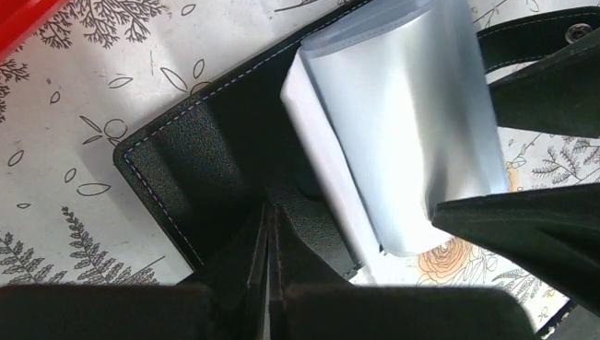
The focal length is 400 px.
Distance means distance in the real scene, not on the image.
Q: distance between the spot at pixel (328, 140) and the spot at pixel (298, 255)? No need to be exact.
A: About 70 mm apart.
Q: Quick one: depth of the spot at pixel (196, 158)? No need to be exact.
A: 135 mm.
Q: Could you estimate how far the spot at pixel (276, 164) is from the camera? No need to be exact.
A: About 150 mm.
Q: Report the depth value at the spot at pixel (513, 5). No need to be exact.
A: 200 mm.
Q: Estimate the true distance between the spot at pixel (276, 164) and the spot at pixel (196, 158). No need to be exact.
A: 30 mm or so.
